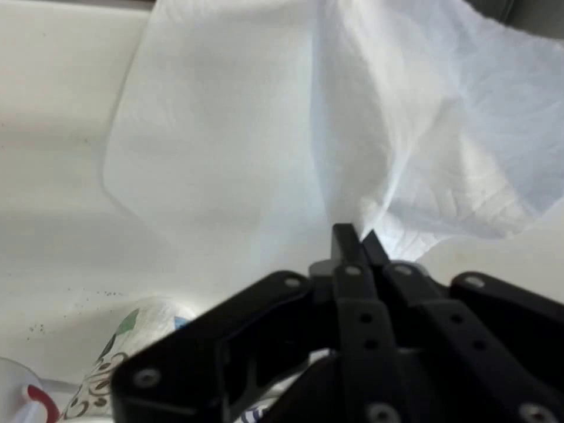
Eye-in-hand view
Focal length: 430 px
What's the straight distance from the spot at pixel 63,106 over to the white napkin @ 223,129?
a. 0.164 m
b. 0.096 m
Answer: b. 0.096 m
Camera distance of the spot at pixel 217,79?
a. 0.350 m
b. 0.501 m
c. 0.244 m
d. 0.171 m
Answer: c. 0.244 m
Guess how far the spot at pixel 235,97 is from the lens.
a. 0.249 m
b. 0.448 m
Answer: a. 0.249 m
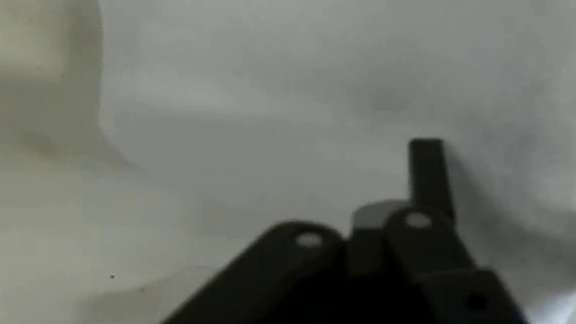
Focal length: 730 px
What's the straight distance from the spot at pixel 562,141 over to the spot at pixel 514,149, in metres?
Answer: 0.010 m
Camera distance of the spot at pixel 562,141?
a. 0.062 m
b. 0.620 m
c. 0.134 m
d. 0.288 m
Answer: c. 0.134 m
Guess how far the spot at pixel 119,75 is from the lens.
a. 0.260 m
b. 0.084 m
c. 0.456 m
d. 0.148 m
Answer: a. 0.260 m
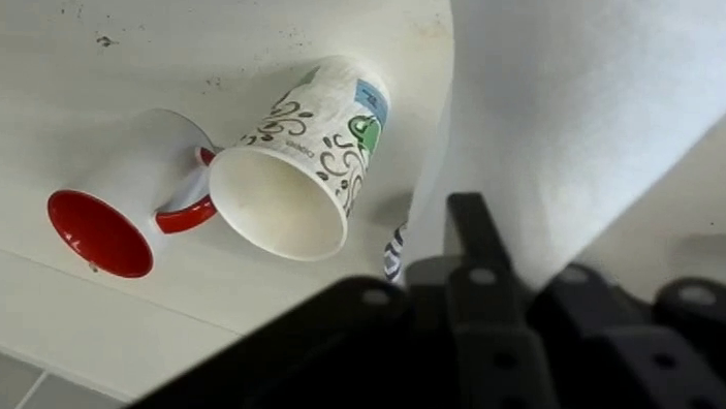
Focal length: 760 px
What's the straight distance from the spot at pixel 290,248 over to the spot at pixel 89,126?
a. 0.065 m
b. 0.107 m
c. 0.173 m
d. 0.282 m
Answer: d. 0.282 m
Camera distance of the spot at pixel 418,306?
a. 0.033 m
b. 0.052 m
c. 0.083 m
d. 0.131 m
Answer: d. 0.131 m
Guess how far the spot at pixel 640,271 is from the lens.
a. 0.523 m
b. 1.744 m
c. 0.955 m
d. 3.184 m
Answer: a. 0.523 m
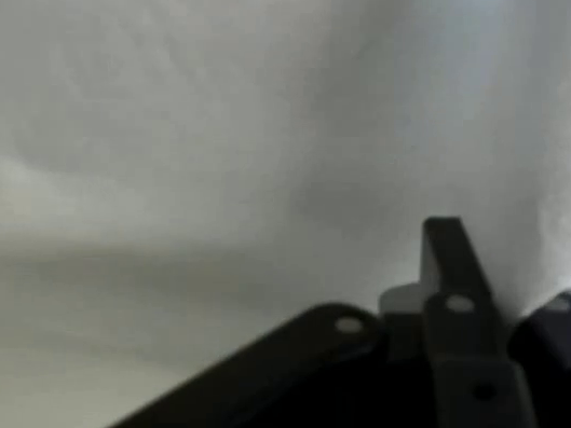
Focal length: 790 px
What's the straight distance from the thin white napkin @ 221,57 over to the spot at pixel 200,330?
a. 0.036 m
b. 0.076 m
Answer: b. 0.076 m
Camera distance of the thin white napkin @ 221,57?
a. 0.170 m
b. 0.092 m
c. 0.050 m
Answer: a. 0.170 m
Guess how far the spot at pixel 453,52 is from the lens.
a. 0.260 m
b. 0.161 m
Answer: b. 0.161 m
